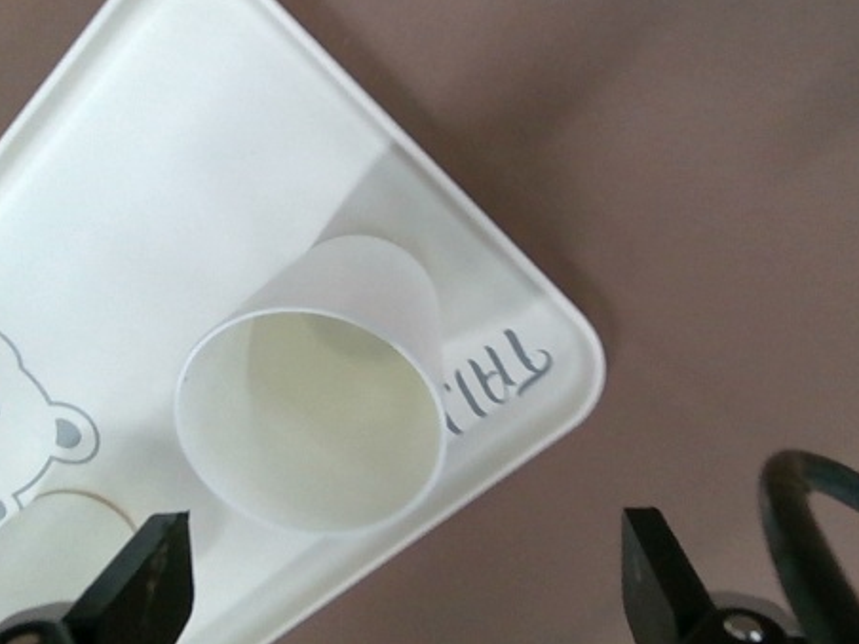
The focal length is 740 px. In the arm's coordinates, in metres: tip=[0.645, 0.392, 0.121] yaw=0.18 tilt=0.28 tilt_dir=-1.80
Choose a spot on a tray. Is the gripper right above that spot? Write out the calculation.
Tray: at (194, 145)
Going straight down, the gripper lands at: (438, 385)
Offset right in the image ≈ -0.096 m
Offset up in the image ≈ 0.056 m
Image right, in the arm's axes = (cos(yaw), sin(yaw)) = (cos(0.18), sin(0.18)) = (0.984, 0.179)
Image up, in the arm's axes = (-sin(yaw), cos(yaw)) = (-0.179, 0.984)
Move = offset right * image right + offset up * image up = -0.096 * (0.984, 0.179) + 0.056 * (-0.179, 0.984) = (-0.104, 0.038) m
Target = tip + move = (0.645, 0.392) + (-0.104, 0.038) = (0.541, 0.430) m
Length of the move = sqrt((-0.104)^2 + 0.038^2) = 0.111 m
Lined up (within 0.02 m)? 0.111 >= 0.02, so no
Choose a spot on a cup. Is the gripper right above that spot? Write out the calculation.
Cup: at (29, 568)
Going straight down, the gripper lands at: (438, 385)
Offset right in the image ≈ -0.160 m
Offset up in the image ≈ -0.096 m
Image right, in the arm's axes = (cos(yaw), sin(yaw)) = (cos(0.18), sin(0.18)) = (0.984, 0.179)
Image up, in the arm's axes = (-sin(yaw), cos(yaw)) = (-0.179, 0.984)
Move = offset right * image right + offset up * image up = -0.160 * (0.984, 0.179) + (-0.096) * (-0.179, 0.984) = (-0.140, -0.123) m
Target = tip + move = (0.645, 0.392) + (-0.140, -0.123) = (0.505, 0.269) m
Length of the move = sqrt((-0.140)^2 + (-0.123)^2) = 0.186 m
Lined up (within 0.02 m)? 0.186 >= 0.02, so no
